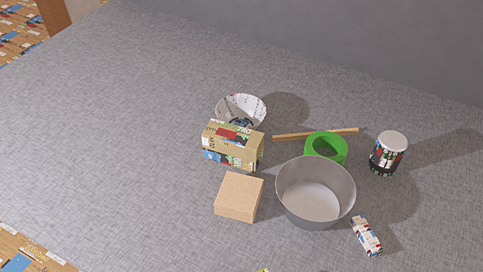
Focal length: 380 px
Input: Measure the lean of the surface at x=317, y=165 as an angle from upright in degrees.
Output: 15
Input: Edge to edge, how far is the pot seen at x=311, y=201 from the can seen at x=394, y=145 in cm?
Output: 11.5
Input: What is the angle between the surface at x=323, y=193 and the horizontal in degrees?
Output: 0
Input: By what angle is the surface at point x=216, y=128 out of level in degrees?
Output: 0
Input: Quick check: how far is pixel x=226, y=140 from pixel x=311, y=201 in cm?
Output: 26.3
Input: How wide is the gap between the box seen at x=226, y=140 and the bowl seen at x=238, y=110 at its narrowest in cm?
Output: 0.6
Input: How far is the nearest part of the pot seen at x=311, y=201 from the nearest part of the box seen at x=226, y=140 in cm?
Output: 7.4
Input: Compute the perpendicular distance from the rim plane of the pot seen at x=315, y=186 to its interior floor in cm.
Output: 7.8
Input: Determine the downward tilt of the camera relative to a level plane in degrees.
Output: 47
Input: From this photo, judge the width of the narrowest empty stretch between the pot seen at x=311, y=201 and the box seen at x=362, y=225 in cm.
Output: 2.1
